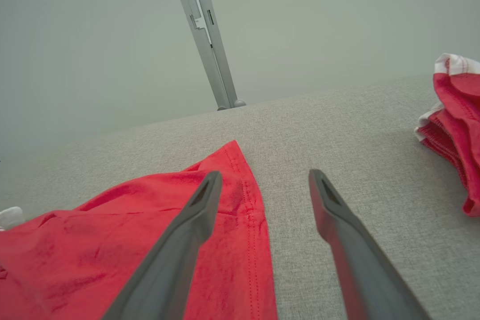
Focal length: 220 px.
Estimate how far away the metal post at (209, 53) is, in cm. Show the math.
True span ≈ 7.3 cm
Edge pixels: (200, 56), (224, 49)
Span in pixels = sqrt((224 - 200)^2 + (56 - 49)^2) = 25 px
Depth = focal length * true span / span in pixels = 220 * 7.3 / 25 = 64.2 cm
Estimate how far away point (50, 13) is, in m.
0.560
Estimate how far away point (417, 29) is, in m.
0.596
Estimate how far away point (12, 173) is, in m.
0.393
